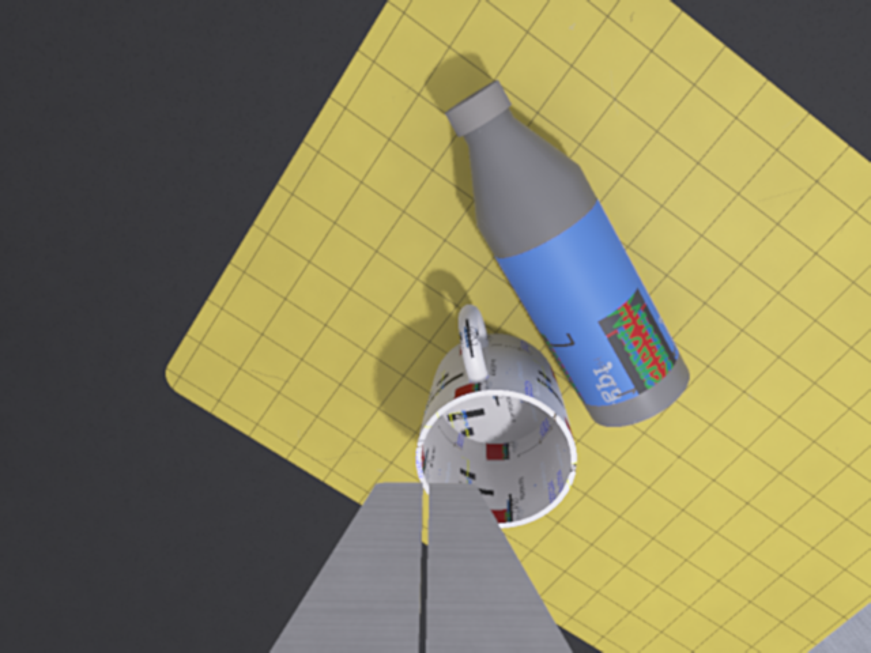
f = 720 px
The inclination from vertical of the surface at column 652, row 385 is 71°.
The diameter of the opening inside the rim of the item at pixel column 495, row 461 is 8 centimeters.
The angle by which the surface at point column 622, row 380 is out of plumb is 86°.
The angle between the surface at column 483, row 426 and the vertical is 90°.
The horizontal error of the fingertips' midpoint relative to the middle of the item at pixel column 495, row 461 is 14 centimeters.
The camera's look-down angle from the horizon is 68°.
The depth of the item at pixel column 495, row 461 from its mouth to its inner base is 8 centimeters.
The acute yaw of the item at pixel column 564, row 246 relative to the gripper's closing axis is 58°.
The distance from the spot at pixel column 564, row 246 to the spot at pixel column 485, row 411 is 14 centimeters.
